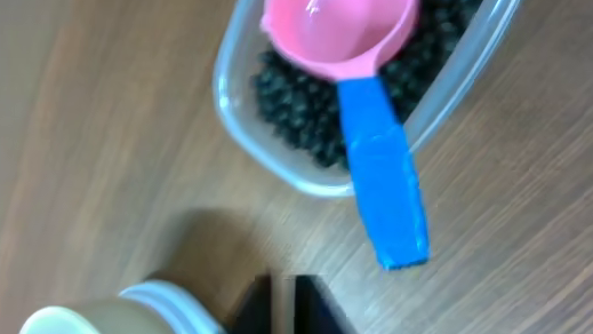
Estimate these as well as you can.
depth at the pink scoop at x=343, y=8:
20 centimeters
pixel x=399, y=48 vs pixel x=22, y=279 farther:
Pixel x=22, y=279
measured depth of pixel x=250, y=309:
7 centimeters
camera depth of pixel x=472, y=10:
17 centimeters
